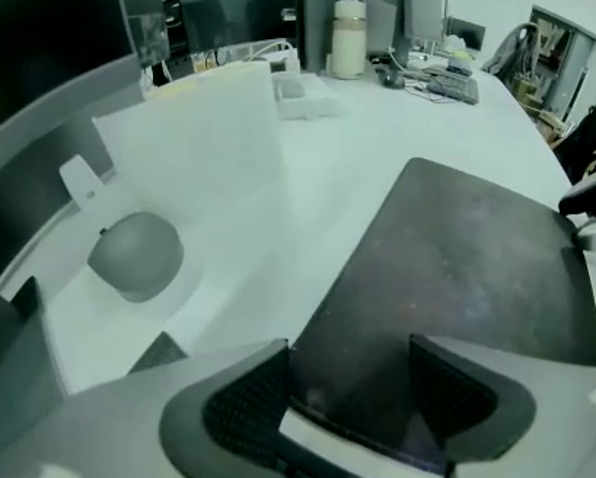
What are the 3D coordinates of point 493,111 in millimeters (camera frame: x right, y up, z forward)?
(434, 300, 332)

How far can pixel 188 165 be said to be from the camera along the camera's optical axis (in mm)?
158

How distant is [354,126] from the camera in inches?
11.17

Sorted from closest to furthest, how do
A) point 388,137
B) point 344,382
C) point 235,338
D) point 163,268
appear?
point 344,382 → point 235,338 → point 163,268 → point 388,137

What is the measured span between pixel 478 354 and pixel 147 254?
0.190 metres

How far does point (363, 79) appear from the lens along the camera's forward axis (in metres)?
0.483

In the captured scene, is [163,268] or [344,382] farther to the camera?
[163,268]

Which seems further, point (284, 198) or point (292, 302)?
point (284, 198)

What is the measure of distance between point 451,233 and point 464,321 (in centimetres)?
7.1

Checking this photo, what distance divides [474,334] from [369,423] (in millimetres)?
76

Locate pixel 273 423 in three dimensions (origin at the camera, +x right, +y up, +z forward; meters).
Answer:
(-0.017, -0.093, 0.096)

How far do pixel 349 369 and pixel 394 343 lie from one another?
2.8 cm

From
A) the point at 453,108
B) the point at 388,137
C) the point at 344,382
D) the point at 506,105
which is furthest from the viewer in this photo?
the point at 506,105

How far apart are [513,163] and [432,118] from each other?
157 millimetres

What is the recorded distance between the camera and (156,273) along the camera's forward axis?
0.139 meters

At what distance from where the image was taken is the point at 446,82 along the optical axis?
41.5 centimetres

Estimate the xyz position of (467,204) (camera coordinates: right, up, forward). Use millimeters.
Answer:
(150, 31, 159)

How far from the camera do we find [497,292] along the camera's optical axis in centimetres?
10.6

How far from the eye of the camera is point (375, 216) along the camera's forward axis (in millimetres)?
164

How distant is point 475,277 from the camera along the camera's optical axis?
0.116 metres

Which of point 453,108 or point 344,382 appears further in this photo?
point 453,108

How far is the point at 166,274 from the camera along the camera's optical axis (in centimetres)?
14.7

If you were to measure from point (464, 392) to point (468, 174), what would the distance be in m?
0.225
